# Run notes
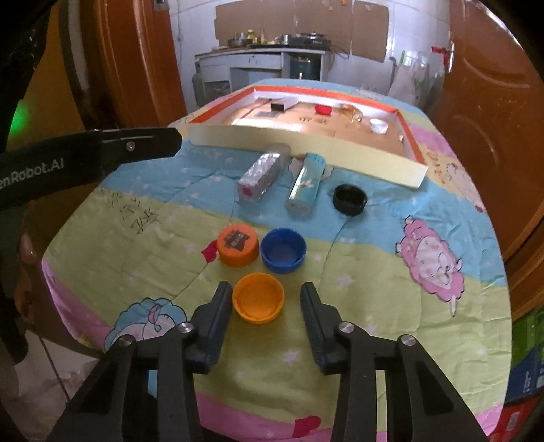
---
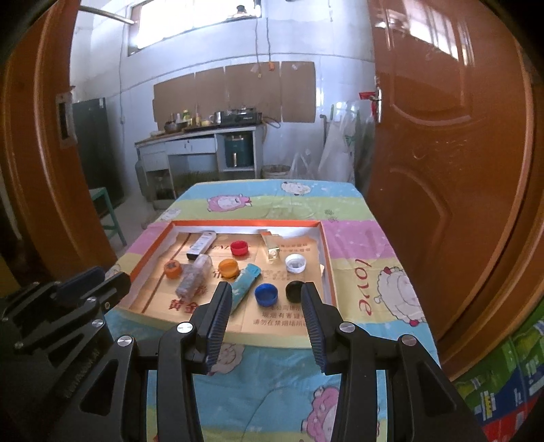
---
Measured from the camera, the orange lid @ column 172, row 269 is 31 centimetres away.
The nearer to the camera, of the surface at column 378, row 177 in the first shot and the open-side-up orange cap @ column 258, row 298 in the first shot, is the open-side-up orange cap @ column 258, row 298 in the first shot.
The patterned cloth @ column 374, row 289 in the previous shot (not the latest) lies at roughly 13 centimetres from the camera.
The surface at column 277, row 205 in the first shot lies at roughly 18 centimetres from the camera.
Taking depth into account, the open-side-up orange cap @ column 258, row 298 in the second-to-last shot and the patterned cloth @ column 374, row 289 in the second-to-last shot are 8 centimetres apart.
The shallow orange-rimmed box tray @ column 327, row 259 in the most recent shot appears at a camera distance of 30 centimetres.
